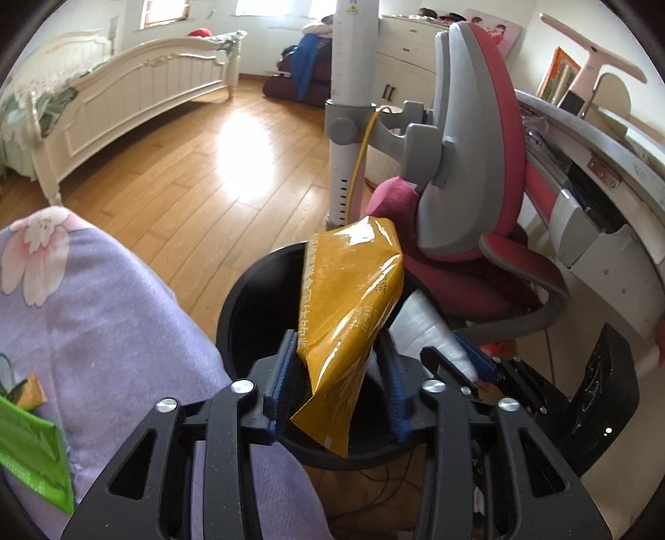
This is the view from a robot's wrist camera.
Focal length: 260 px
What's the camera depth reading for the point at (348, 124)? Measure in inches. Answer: 14.1
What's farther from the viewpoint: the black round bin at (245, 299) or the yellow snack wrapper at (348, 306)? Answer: black round bin
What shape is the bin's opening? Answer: Round
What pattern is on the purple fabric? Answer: A pink and white flower
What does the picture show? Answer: A gripper holds a shiny yellow wrapper over a black bin in a room with a wooden floor, a white bed, and a red and grey chair.
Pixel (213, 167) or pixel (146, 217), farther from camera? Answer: pixel (213, 167)
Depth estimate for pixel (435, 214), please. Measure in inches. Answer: 15.1
